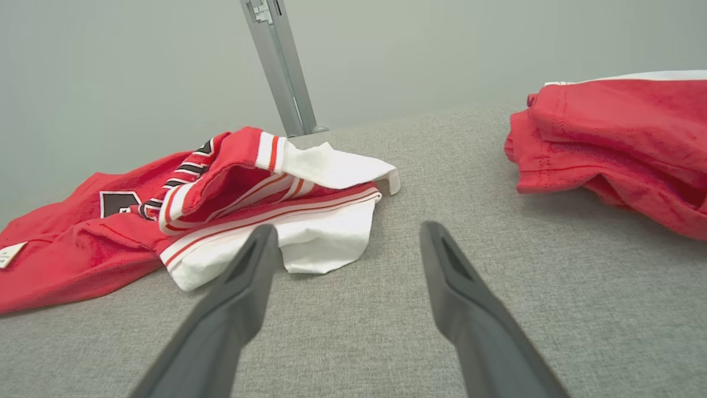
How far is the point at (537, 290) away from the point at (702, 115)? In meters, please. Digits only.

0.193

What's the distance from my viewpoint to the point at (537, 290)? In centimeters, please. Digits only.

20.2

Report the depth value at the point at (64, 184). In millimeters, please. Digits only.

500

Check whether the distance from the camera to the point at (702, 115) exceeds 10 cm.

Yes.

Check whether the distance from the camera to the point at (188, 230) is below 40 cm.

Yes.

